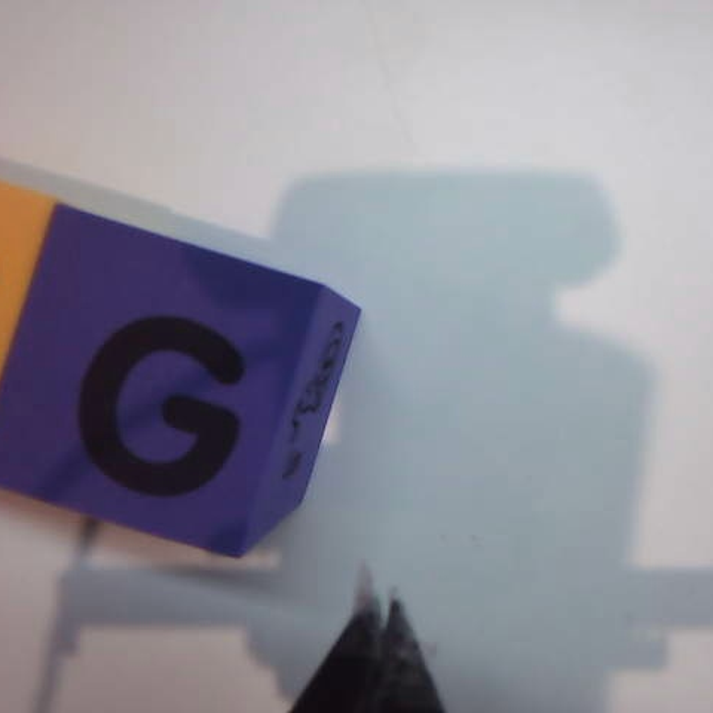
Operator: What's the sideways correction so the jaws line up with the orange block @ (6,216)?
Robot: Left: 72 millimeters
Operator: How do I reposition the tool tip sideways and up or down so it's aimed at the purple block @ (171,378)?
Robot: Left: 41 millimeters, up: 14 millimeters
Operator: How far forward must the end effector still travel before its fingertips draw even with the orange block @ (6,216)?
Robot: Approx. 54 millimeters
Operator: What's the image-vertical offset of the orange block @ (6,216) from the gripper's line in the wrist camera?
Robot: Up: 39 millimeters
